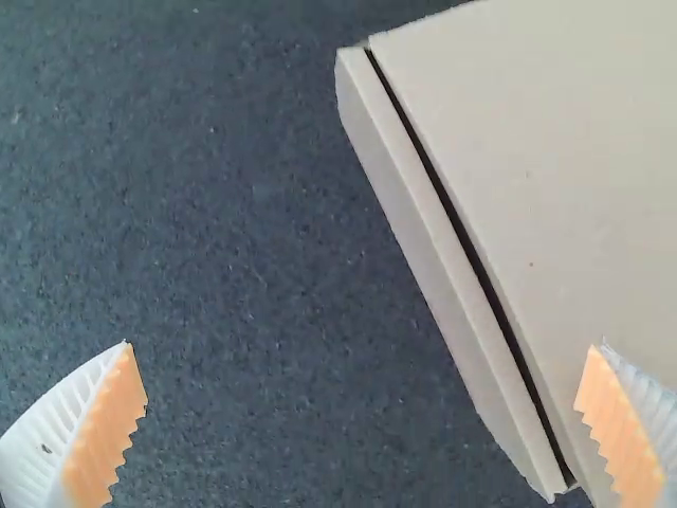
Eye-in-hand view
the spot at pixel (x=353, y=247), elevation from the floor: 0.0 cm
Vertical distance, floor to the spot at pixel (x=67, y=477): 13.4 cm
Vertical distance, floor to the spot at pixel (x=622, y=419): 12.2 cm
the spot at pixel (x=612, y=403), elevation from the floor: 11.5 cm
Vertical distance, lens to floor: 21.9 cm
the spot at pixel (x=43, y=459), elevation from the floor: 13.2 cm
